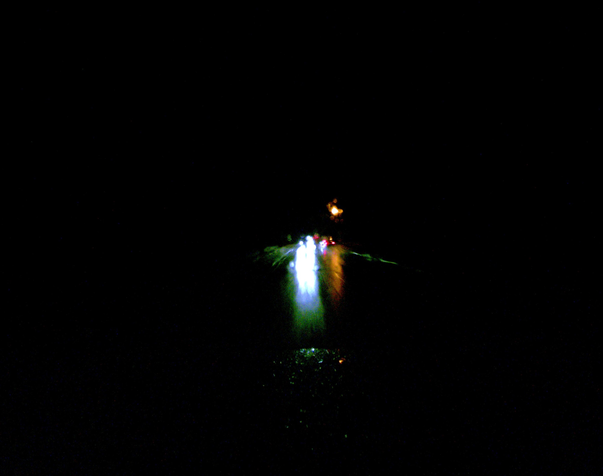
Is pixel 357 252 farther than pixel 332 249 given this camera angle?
No

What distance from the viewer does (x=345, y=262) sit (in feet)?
46.1

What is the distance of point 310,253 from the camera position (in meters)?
22.5

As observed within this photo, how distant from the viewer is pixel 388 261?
41.4 feet

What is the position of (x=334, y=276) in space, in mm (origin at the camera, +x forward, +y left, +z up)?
(9171, -1390, -1565)

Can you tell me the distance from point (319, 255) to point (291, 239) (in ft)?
117

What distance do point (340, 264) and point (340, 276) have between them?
3632 millimetres

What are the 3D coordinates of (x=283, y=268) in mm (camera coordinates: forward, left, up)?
(12308, 1143, -1612)

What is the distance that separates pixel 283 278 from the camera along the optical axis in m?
9.13

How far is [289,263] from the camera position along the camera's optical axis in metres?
14.1

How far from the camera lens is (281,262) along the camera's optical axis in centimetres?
1497

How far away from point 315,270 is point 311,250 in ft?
51.2

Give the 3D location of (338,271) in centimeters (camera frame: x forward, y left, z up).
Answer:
(1018, -173, -151)

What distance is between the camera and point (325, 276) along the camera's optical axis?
9.19m

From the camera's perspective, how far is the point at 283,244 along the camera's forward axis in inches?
1506

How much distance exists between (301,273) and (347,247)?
19571 millimetres

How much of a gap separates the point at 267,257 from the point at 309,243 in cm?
2241

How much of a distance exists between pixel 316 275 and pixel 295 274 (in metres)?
1.19

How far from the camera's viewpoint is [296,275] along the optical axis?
9.67 metres
